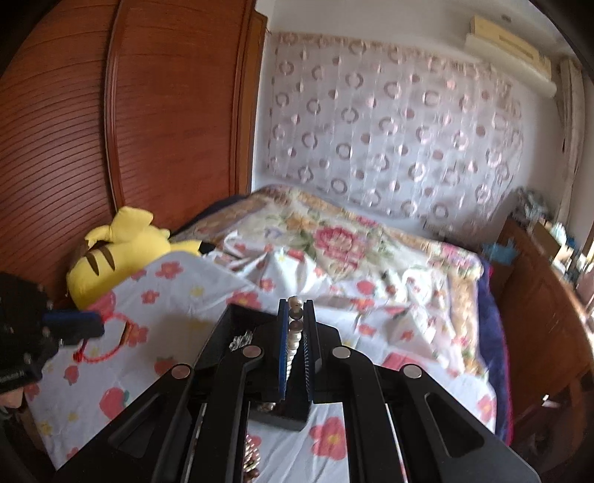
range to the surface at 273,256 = 74.9 centimeters
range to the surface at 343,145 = 177.3 centimeters
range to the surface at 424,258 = 101.9 centimeters
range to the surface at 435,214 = 168.4 centimeters
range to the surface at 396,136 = 154.5 centimeters
